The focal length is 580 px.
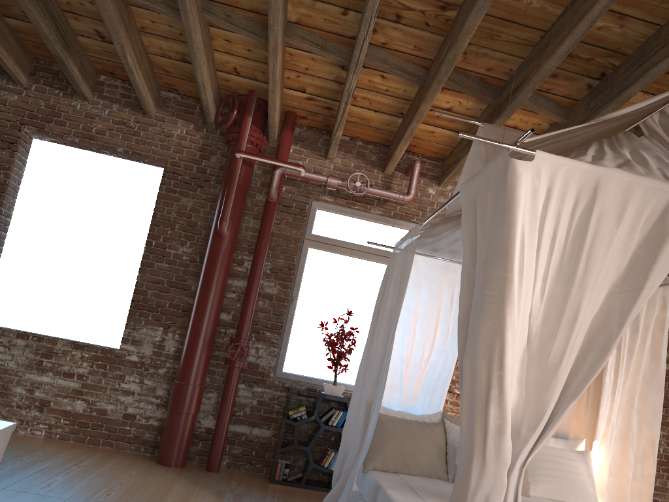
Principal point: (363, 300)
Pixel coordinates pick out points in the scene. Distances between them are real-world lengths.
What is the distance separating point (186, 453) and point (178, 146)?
2857 mm

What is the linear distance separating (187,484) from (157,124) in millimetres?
3320

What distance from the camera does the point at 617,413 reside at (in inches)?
168

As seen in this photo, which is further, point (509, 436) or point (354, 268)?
point (354, 268)

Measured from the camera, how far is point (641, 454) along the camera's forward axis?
12.8 feet

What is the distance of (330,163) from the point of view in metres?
5.73

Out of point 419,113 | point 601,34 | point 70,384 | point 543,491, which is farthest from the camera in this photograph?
point 70,384

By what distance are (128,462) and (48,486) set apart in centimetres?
109

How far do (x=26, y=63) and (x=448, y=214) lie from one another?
428cm

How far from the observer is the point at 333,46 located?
13.9 ft

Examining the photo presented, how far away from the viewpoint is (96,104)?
5426mm

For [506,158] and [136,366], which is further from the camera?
[136,366]

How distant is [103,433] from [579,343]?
447 cm

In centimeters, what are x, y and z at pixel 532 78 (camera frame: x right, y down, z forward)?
(111, -146, 379)

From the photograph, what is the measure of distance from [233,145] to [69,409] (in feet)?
9.18

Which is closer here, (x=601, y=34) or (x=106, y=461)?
(x=601, y=34)

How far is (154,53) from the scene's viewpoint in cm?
489

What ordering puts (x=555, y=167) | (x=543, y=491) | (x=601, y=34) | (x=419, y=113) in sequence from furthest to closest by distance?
(x=419, y=113)
(x=543, y=491)
(x=601, y=34)
(x=555, y=167)

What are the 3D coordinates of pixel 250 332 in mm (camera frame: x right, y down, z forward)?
(-1067, 299, 5467)

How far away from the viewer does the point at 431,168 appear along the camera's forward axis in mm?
5877

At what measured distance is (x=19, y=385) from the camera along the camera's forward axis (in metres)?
5.12

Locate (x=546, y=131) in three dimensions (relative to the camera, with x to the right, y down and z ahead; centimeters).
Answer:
(156, -144, 492)

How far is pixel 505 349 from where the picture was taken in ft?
6.90
